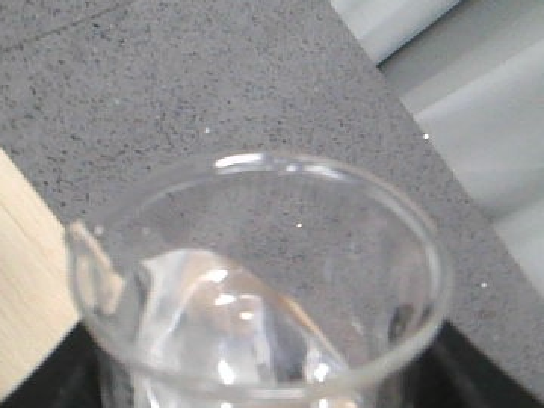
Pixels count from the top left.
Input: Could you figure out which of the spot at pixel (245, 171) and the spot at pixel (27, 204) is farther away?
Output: spot at pixel (27, 204)
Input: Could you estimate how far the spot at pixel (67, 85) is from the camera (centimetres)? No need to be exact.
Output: 38
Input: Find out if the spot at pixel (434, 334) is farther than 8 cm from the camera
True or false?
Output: true
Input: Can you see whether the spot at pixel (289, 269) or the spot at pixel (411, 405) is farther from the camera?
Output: spot at pixel (289, 269)
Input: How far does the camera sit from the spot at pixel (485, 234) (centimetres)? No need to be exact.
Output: 57
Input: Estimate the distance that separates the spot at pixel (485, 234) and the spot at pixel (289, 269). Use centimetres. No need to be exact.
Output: 45
